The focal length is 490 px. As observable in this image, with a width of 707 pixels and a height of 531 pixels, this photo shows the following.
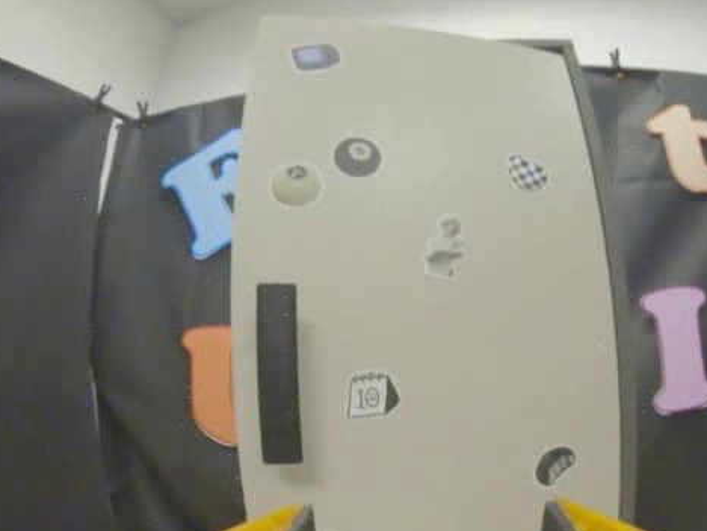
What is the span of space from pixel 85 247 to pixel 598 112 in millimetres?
1322

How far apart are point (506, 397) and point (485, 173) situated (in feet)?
0.737

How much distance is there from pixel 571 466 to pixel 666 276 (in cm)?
77.5

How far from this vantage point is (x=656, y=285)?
36.73 inches

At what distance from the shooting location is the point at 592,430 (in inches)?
14.76

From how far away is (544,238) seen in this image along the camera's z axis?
419 millimetres

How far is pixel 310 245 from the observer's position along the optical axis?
375 millimetres

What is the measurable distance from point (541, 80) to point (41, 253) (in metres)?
1.073

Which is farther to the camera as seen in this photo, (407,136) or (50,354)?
(50,354)

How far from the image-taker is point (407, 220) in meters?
0.398

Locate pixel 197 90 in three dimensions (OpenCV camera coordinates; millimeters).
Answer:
(-575, -737, 1638)

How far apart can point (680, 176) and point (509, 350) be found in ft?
3.074

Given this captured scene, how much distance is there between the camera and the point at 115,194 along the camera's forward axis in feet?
3.872

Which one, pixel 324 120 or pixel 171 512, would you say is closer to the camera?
pixel 324 120

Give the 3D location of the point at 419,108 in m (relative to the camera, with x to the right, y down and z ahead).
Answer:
(0.056, -0.167, 0.432)

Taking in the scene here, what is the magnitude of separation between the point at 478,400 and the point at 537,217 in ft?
0.638

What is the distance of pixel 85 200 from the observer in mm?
1137

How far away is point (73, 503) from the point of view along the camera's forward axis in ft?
2.869

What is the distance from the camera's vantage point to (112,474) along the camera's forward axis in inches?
39.46

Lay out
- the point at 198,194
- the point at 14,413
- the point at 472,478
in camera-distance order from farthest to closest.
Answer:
1. the point at 198,194
2. the point at 14,413
3. the point at 472,478

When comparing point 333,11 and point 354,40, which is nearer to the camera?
point 354,40

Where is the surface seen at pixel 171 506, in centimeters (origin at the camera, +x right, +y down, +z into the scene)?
(-45.4, 62.6, 98.7)

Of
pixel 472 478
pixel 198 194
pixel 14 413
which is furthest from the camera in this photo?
pixel 198 194
